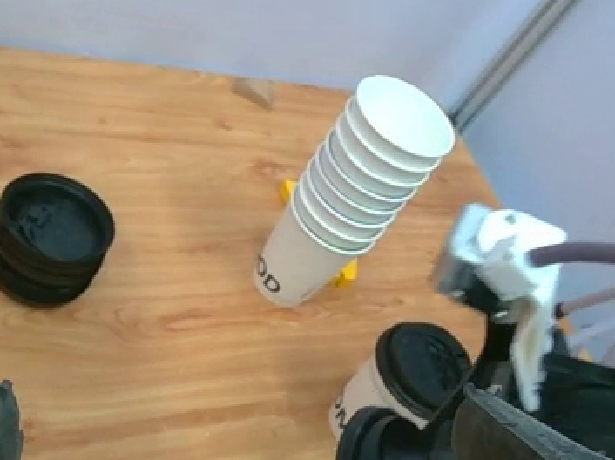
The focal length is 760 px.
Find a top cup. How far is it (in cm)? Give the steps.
Position in the image: (396, 117)
Edges: (356, 90), (444, 156)
Span in the image = √((444 - 356)² + (156 - 90)²) = 110 px
Real span ≈ 8.5 cm
Depth = focal length × real span / span in the image = 760 × 8.5 / 110 = 58.7 cm
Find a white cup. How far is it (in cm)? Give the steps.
Position in the image: (298, 263)
Edges: (267, 243), (325, 285)
Span in the image = √((325 - 267)² + (285 - 243)²) = 72 px
Real span ≈ 6.6 cm
Depth = focal length × real span / span in the image = 760 × 6.6 / 72 = 69.7 cm
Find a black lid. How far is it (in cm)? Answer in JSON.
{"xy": [422, 359], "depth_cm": 61.3}
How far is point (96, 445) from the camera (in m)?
0.581
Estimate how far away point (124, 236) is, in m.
0.709
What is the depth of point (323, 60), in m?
0.959
